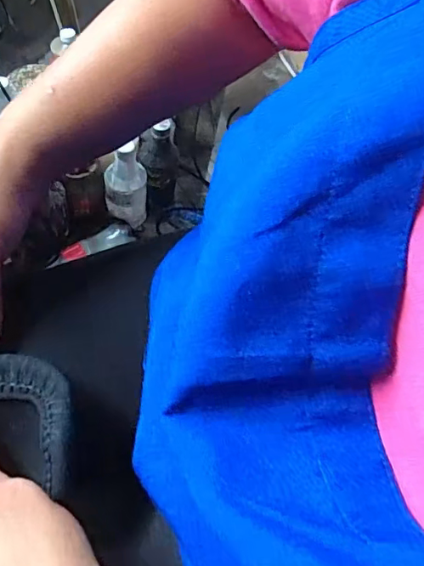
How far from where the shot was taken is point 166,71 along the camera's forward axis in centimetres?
28.0

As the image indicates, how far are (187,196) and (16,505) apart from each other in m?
0.740

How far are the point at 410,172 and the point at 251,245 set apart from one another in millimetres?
51

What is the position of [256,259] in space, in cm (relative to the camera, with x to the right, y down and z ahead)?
(1.3, -1.0, 16.8)

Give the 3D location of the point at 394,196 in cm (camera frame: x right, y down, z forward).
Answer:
(5.3, -2.8, 15.9)

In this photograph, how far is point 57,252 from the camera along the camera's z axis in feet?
2.535

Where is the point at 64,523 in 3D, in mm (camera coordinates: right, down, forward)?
(-63, 94, 223)

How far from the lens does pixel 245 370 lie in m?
0.176

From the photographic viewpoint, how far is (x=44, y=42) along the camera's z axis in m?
1.044

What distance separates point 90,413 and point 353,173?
21.3cm

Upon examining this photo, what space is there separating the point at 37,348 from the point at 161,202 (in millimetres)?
591

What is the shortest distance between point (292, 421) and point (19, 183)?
0.600ft

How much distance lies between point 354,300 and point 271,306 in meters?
0.026

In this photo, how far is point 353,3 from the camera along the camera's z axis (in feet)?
0.613

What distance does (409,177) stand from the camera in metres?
0.154

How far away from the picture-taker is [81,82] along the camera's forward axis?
10.25 inches

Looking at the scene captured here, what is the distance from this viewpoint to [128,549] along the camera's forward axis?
283 millimetres

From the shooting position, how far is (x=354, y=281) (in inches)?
6.75
